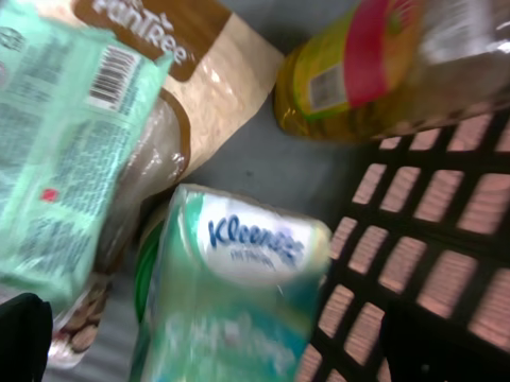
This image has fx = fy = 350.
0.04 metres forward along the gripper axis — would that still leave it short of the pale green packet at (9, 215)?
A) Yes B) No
A)
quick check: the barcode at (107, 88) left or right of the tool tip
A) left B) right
A)
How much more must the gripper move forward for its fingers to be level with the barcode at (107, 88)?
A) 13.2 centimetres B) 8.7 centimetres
B)
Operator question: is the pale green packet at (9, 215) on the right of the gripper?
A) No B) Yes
A)
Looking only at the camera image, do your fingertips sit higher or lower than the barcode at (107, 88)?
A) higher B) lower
B)
